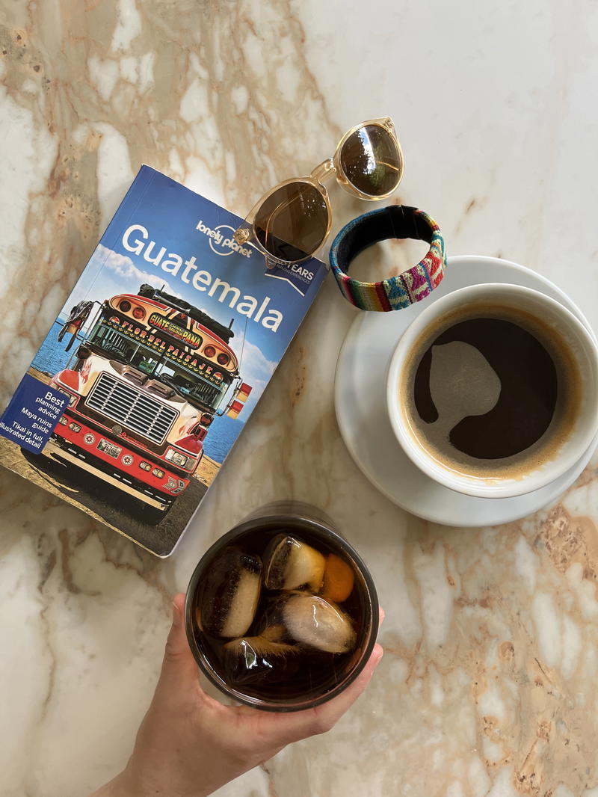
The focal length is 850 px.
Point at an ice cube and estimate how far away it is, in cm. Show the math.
Location: (230, 593)
Endpoints: (218, 636), (242, 551)
Apparent size = √((242 - 218)² + (636 - 551)²) = 88 px
Actual size ≈ 4.2 cm
Distance = focal length · actual size / apparent size = 850 · 4.2 / 88 = 40.6 cm
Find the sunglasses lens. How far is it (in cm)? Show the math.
Location: (291, 221)
Endpoints: (274, 256), (311, 185)
Apparent size = √((311 - 274)² + (256 - 185)²) = 80 px
Actual size ≈ 4.5 cm
Distance = focal length · actual size / apparent size = 850 · 4.5 / 80 = 47.8 cm
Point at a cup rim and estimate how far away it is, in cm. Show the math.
Location: (267, 526)
Endpoints: (275, 711), (288, 515)
Apparent size = √((288 - 275)² + (711 - 515)²) = 196 px
Actual size ≈ 9.1 cm
Distance = focal length · actual size / apparent size = 850 · 9.1 / 196 = 39.5 cm
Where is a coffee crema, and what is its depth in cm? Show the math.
Location: (489, 391)
Endpoints: (404, 369), (575, 415)
Apparent size = √((575 - 404)² + (415 - 369)²) = 177 px
Actual size ≈ 9.2 cm
Distance = focal length · actual size / apparent size = 850 · 9.2 / 177 = 44.2 cm
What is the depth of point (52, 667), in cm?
50.0
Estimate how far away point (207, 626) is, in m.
0.396
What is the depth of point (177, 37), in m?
0.490
